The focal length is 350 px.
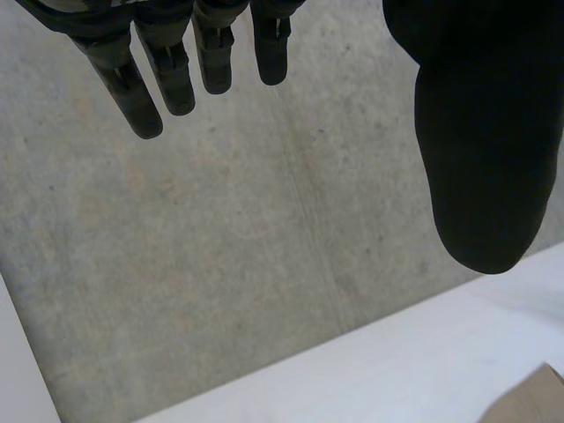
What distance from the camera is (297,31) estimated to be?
0.696 m

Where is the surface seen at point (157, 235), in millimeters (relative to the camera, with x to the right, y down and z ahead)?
(-238, 41, 656)

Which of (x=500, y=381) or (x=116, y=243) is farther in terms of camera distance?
(x=116, y=243)

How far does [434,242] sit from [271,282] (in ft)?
1.226

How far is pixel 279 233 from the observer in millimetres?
703

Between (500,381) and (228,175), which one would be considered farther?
(228,175)

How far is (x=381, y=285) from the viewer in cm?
74.9

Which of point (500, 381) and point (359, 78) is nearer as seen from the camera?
point (500, 381)

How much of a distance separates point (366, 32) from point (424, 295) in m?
0.584

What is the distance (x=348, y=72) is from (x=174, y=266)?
0.528m

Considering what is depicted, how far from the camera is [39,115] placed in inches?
24.04

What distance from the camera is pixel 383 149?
2.430 feet

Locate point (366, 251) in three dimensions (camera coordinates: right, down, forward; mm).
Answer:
(178, 80, 740)

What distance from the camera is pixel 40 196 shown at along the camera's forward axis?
61.5 cm

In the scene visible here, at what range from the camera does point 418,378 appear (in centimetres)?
56.7

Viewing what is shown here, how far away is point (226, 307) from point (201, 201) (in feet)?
0.710

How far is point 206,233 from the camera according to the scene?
67.5cm

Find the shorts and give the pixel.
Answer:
(533, 401)
